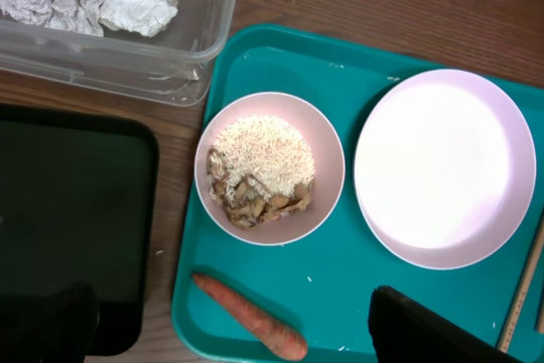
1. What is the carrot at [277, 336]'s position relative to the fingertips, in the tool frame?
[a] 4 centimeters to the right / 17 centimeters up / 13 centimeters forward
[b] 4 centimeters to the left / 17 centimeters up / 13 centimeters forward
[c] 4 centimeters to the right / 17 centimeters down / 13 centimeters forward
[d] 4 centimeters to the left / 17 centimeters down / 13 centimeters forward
c
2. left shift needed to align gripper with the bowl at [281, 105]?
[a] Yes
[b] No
b
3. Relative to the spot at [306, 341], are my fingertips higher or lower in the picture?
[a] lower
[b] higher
b
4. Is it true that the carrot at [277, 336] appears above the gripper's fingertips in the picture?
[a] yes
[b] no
b
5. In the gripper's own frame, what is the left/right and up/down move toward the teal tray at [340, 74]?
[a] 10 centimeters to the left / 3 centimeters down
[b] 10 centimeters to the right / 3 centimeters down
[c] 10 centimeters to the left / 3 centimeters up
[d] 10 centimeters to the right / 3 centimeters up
d
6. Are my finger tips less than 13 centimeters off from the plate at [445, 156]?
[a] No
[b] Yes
a
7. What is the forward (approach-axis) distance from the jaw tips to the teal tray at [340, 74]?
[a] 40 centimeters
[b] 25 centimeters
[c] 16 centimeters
b
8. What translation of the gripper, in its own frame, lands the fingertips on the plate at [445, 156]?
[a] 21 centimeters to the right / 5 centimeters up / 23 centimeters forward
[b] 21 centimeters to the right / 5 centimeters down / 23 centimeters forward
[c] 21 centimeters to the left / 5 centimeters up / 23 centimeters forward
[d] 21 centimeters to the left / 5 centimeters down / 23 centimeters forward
b
